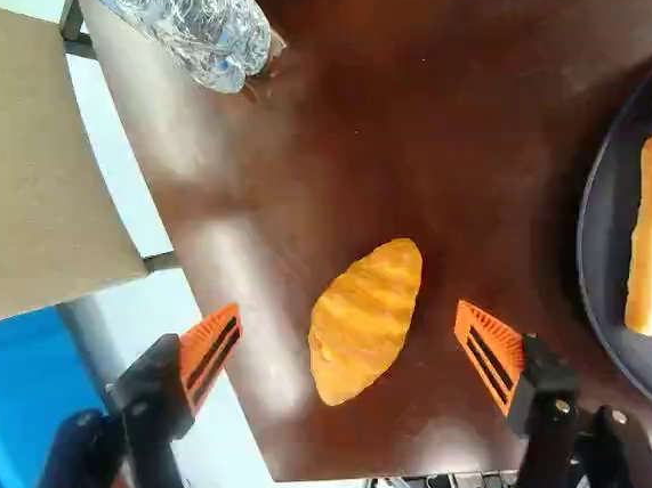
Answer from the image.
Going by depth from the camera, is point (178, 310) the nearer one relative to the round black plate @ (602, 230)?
no
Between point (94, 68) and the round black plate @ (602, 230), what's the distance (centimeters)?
approx 179.1 centimeters
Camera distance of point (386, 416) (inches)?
Depth: 8.5 inches.
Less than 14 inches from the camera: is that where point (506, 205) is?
yes
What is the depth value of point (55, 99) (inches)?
I'd say 17.9 inches.
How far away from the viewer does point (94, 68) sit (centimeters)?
Point (94, 68) sits about 126.5 centimeters away.
